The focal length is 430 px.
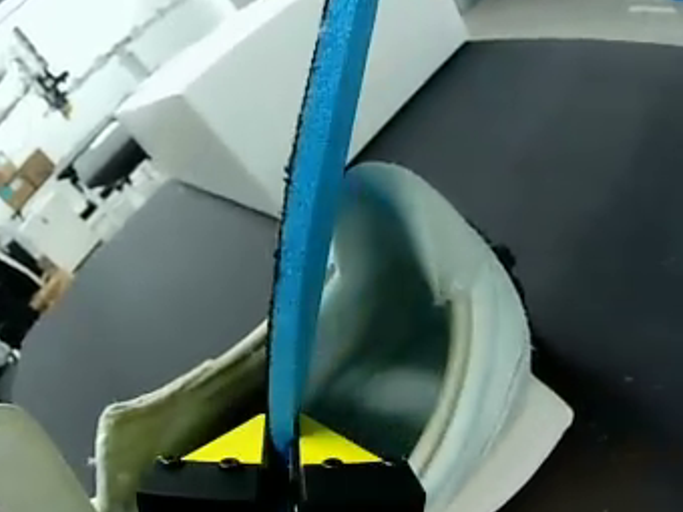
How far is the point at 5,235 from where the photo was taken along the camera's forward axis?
327.5cm

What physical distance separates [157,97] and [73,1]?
4.706 meters

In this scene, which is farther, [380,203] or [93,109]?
[93,109]

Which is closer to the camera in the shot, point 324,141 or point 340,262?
point 324,141

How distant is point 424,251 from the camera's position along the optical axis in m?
0.121

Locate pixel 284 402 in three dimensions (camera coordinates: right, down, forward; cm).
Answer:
(-1.3, 3.4, 9.4)

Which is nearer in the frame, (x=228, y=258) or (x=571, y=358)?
(x=571, y=358)

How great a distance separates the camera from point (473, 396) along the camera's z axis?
0.378 ft

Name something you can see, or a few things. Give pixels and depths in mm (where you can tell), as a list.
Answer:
- shoe (450, 338)
- insole (318, 135): 79 mm

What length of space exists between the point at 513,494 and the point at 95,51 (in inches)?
191.50

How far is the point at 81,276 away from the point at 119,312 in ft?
0.777

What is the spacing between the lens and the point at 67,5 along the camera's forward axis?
10.572 feet

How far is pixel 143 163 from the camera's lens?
140.1cm

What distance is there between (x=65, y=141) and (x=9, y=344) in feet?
8.418

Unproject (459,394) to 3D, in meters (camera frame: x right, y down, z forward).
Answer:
(0.035, 0.039, 0.115)

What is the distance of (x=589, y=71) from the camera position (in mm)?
286

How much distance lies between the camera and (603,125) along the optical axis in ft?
0.796

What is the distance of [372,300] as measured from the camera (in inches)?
5.40
